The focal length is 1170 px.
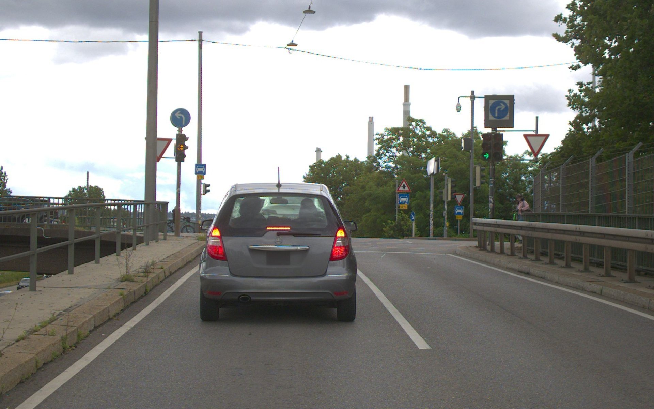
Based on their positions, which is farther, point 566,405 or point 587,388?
point 587,388

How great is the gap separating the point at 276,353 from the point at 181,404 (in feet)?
8.86

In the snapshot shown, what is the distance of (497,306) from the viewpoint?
1514 cm

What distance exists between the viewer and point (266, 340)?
11.5 meters

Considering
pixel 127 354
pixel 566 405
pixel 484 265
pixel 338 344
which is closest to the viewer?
pixel 566 405

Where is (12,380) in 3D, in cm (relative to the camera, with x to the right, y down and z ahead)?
(-221, 127, 827)

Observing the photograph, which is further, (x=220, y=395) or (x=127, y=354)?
(x=127, y=354)

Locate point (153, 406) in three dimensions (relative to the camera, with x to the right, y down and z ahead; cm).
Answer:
(-118, 140, 800)

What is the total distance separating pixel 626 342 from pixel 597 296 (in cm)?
513

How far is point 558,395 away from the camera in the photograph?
866cm

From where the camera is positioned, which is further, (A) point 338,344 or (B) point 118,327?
(B) point 118,327

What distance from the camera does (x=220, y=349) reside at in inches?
429

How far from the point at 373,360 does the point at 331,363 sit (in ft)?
1.29

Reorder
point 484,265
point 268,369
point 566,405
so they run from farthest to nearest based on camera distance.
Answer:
point 484,265
point 268,369
point 566,405

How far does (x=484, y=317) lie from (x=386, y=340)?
2534 mm

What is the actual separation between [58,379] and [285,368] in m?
1.83

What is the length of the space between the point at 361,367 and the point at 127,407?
251cm

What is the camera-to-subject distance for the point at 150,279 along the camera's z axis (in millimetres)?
15973

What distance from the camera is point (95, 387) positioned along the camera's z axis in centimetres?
873

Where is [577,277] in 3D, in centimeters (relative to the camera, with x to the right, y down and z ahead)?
(416, 126, 1917)

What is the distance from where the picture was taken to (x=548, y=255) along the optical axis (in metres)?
24.3

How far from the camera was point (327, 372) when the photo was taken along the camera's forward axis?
9467 mm

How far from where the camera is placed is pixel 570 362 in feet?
33.7
